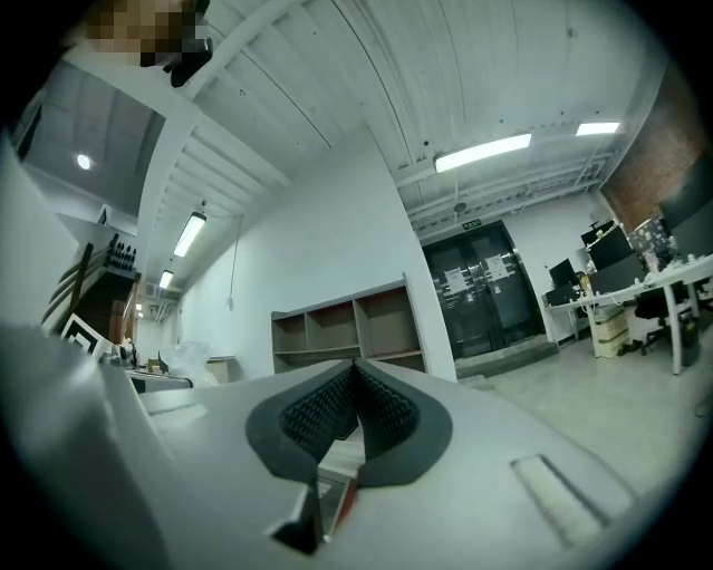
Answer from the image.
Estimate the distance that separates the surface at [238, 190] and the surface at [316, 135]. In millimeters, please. 1093
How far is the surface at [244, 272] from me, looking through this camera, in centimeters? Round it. 147
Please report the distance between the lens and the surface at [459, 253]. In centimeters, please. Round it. 291
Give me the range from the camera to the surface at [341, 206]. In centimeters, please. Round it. 107
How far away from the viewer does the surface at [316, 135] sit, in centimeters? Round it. 122
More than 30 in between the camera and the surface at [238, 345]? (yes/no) Yes
